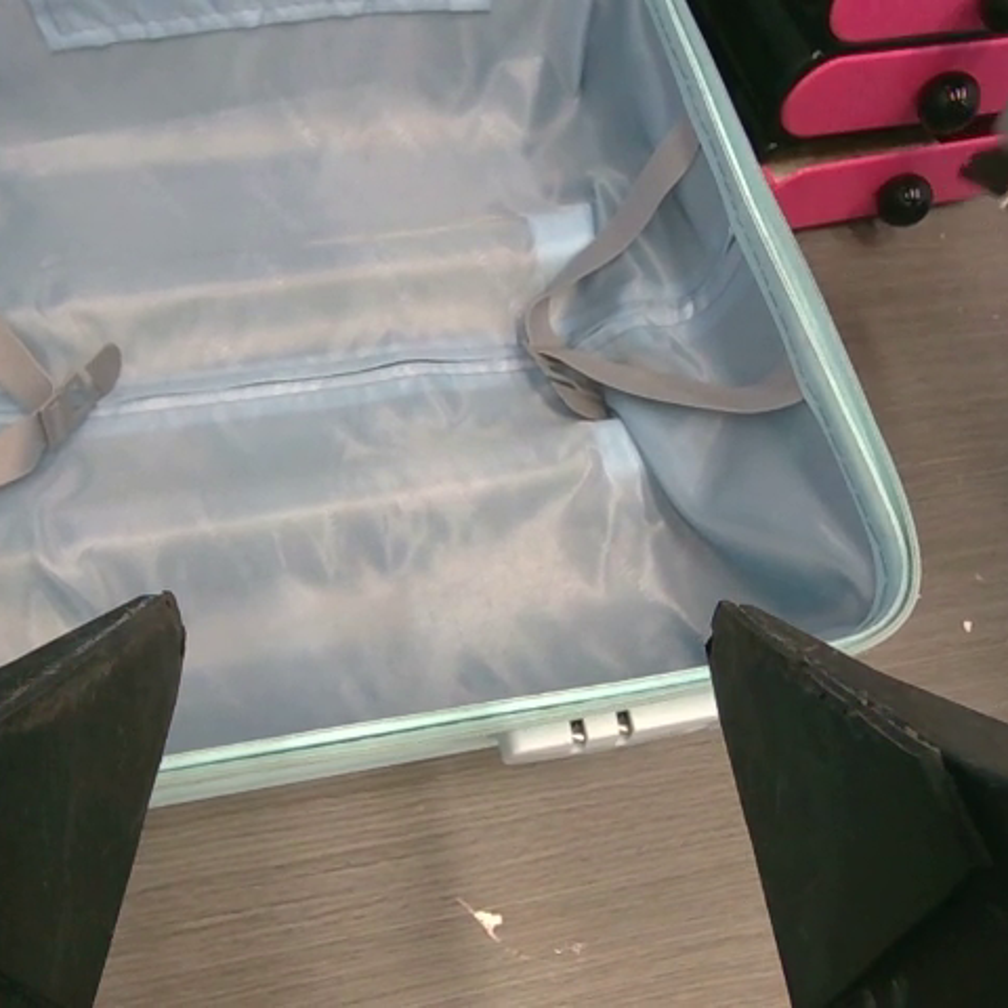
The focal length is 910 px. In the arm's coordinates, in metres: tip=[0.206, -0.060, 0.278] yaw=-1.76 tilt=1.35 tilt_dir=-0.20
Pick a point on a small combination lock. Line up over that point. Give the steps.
Small combination lock: pixel (580, 733)
Spot straight below the gripper: (404, 835)
Offset right in the image ≈ 0.060 m
Offset up in the image ≈ 0.024 m
Image right, in the arm's axes = (cos(yaw), sin(yaw)) = (cos(-1.76), sin(-1.76)) = (-0.188, -0.982)
Image up, in the arm's axes = (-sin(yaw), cos(yaw)) = (0.982, -0.188)
Move = offset right * image right + offset up * image up = 0.060 * (-0.188, -0.982) + 0.024 * (0.982, -0.188) = (0.012, -0.063) m
Goal = tip + move = (0.206, -0.060) + (0.012, -0.063) = (0.218, -0.123) m
Distance to move = sqrt(0.012^2 + (-0.063)^2) = 0.064 m
Lined up before the move (within 0.02 m)? 0.064 >= 0.02, so no
